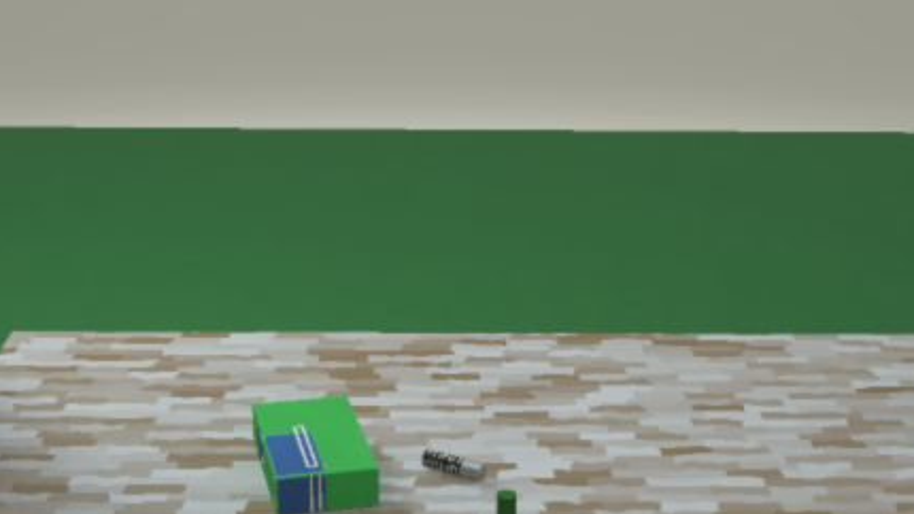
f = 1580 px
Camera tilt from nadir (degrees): 70
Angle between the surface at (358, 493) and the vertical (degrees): 0
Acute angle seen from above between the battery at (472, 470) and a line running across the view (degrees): 30
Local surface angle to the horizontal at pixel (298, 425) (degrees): 0
